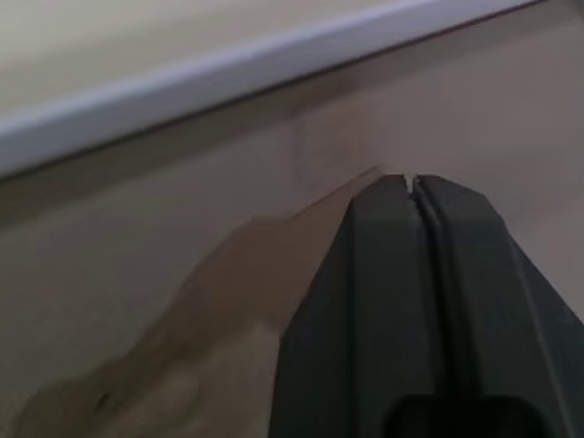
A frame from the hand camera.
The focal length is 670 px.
How far back from the lens is the spot at (153, 81)?
a) 37.0 cm b) 24.4 cm c) 10.6 cm d) 16.0 cm
Answer: c) 10.6 cm
For this image, determine the depth of the spot at (190, 269).
a) 11.4 cm b) 22.8 cm
Answer: a) 11.4 cm
Let me know the depth of the spot at (312, 289).
a) 13.1 cm b) 4.4 cm c) 2.5 cm d) 7.6 cm
Answer: d) 7.6 cm
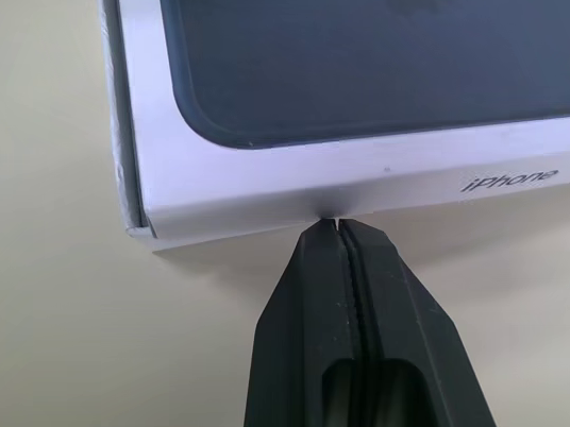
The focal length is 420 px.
How far back from the lens is the spot at (237, 220)?
a) 19.0 cm b) 39.2 cm c) 9.2 cm d) 4.5 cm
Answer: c) 9.2 cm
For this image, determine the depth of the spot at (162, 284).
a) 15.7 cm b) 7.8 cm c) 11.1 cm
Answer: c) 11.1 cm
Let me know the depth of the spot at (147, 41).
a) 1.5 cm b) 2.7 cm c) 4.9 cm d) 9.1 cm
Answer: d) 9.1 cm
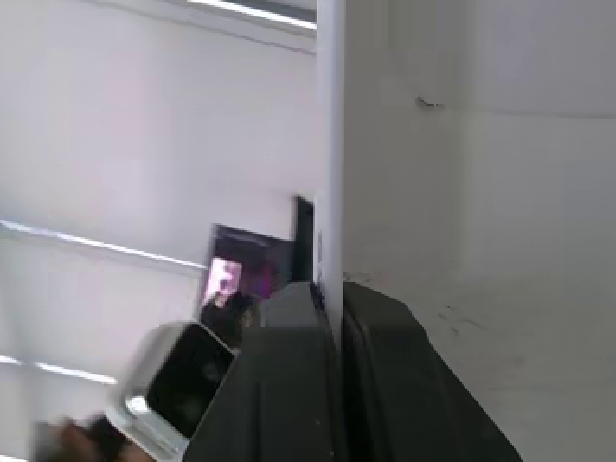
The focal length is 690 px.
How far back from the lens is the spot at (525, 284)?
a) 27.3 cm b) 6.0 cm c) 12.8 cm d) 2.8 cm
Answer: c) 12.8 cm
For this image, determine the depth of the spot at (431, 153).
a) 25.7 cm b) 13.1 cm
Answer: b) 13.1 cm
Let me know the depth of the spot at (308, 374).
a) 13.2 cm b) 7.2 cm
Answer: b) 7.2 cm
